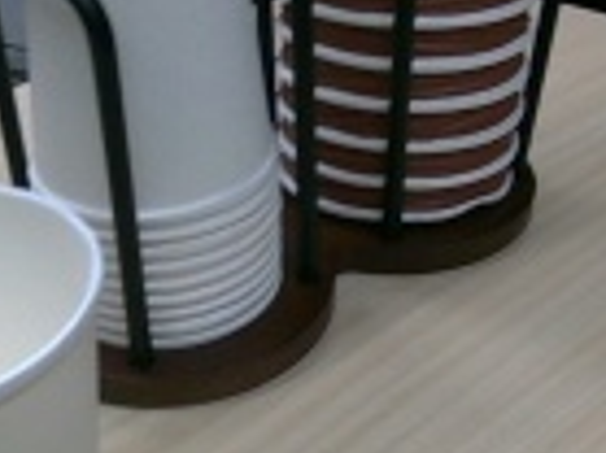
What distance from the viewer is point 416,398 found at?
0.279 meters

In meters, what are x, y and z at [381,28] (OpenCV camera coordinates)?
(0.023, -0.061, 0.295)

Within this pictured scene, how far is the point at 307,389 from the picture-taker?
280mm

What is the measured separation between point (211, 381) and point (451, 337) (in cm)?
7.9

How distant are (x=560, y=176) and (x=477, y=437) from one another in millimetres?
154

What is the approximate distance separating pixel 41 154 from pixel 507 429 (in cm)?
15.1

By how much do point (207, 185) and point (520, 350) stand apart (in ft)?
0.369

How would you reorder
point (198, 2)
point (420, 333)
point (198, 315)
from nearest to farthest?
point (198, 2)
point (198, 315)
point (420, 333)

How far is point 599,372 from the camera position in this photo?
28.8 cm

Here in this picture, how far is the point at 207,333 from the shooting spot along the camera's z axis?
0.908 feet

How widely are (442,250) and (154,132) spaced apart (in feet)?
0.410

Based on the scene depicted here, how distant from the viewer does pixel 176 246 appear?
0.844ft

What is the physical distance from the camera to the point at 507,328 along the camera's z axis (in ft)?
1.004

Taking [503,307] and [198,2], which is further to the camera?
[503,307]

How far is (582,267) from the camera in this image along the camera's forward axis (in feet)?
1.094

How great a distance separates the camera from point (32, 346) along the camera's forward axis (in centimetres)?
21.3

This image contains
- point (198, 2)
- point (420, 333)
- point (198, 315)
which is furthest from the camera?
point (420, 333)

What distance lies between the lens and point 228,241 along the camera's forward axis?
0.873 feet

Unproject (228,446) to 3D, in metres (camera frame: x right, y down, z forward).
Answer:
(-0.021, 0.061, 0.261)

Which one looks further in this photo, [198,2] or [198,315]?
[198,315]

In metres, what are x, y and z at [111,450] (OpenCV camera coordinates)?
(-0.054, 0.063, 0.259)

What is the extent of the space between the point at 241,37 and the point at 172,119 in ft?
0.099
